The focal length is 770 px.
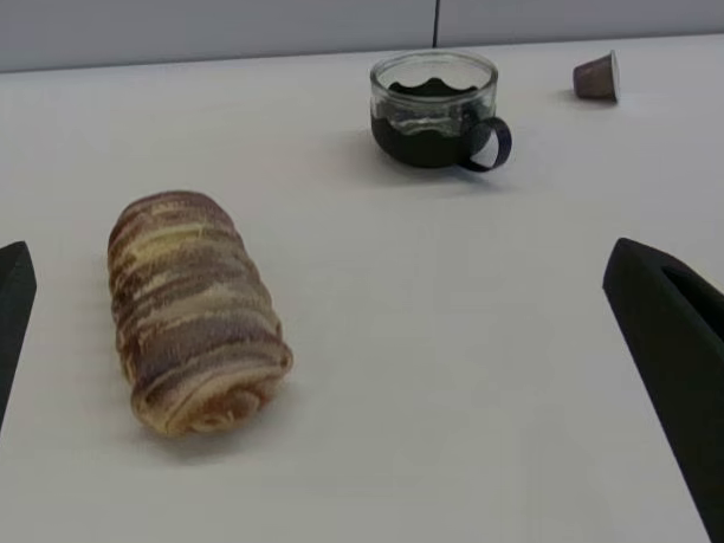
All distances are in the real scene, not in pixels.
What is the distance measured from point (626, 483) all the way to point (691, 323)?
0.702 ft

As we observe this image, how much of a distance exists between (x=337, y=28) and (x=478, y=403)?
15.70 inches

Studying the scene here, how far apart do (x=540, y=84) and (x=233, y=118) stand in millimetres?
229

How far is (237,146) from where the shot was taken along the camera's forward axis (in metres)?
0.511

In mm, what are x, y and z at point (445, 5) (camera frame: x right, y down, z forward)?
(64, -213, 629)

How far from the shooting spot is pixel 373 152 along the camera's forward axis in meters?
0.504

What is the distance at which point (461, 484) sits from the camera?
29.3cm

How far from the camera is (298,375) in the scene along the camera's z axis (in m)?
0.339

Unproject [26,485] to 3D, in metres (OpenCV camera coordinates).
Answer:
(-0.133, 0.085, 0.286)

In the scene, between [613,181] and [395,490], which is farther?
[613,181]

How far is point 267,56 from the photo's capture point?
635 millimetres

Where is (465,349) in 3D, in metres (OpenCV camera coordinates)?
(0.046, 0.036, 0.354)

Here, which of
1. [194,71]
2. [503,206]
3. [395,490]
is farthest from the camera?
[194,71]

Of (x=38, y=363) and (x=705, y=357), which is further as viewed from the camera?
(x=38, y=363)

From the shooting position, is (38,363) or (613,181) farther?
(613,181)

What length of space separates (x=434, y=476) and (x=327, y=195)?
0.692 feet

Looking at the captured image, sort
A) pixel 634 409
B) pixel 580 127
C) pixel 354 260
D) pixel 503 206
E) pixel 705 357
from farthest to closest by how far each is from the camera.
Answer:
pixel 580 127 → pixel 503 206 → pixel 354 260 → pixel 634 409 → pixel 705 357

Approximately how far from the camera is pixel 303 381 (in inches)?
13.22

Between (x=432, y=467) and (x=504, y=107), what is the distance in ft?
1.072

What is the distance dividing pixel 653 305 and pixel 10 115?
546 mm

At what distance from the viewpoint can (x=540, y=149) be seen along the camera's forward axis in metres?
0.507

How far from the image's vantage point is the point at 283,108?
1.830 ft

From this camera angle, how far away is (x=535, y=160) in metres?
0.495
